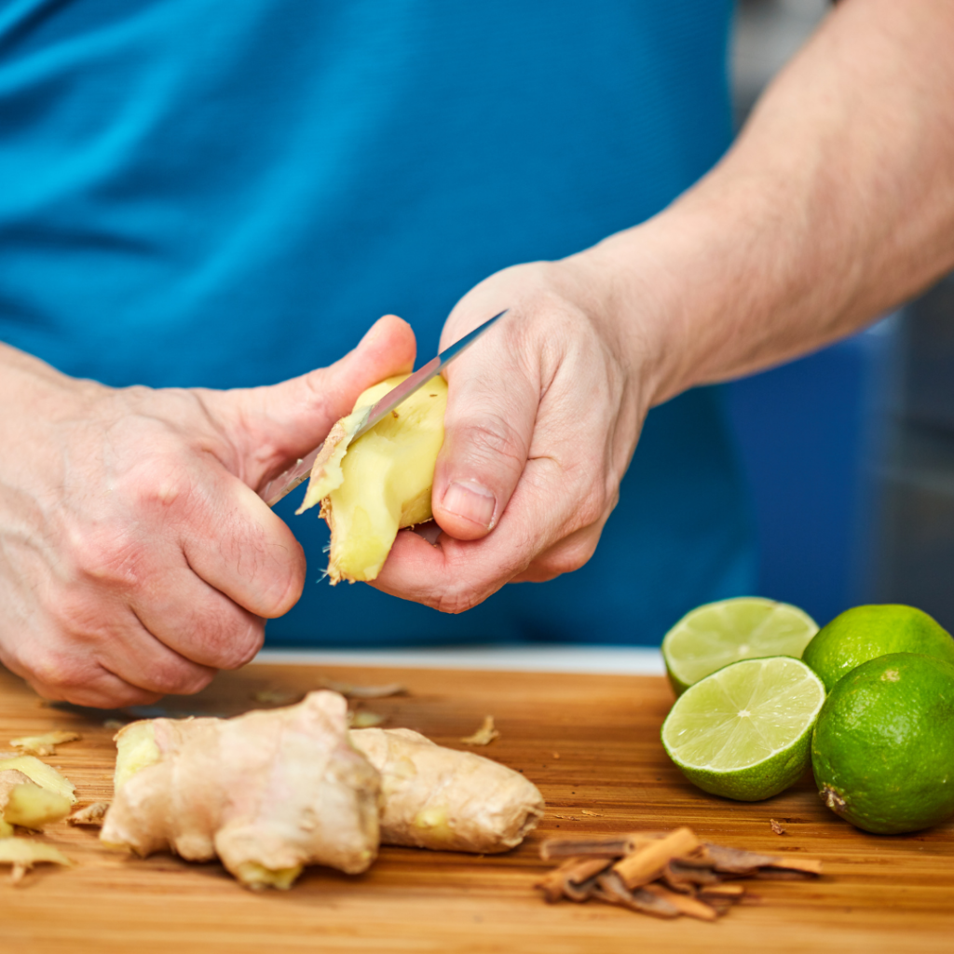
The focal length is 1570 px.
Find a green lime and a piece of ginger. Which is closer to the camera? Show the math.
Green lime: pixel (746, 727), depth: about 50.9 cm
Piece of ginger: pixel (249, 791), depth: about 44.4 cm
Compare the depths: 44.4 < 50.9
Closer to the camera: piece of ginger
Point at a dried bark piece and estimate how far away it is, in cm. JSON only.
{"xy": [596, 845], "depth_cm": 45.9}
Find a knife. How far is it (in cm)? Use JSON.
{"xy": [374, 413], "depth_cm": 48.6}
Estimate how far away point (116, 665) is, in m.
0.552
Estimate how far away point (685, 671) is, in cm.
57.4
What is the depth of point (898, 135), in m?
0.669
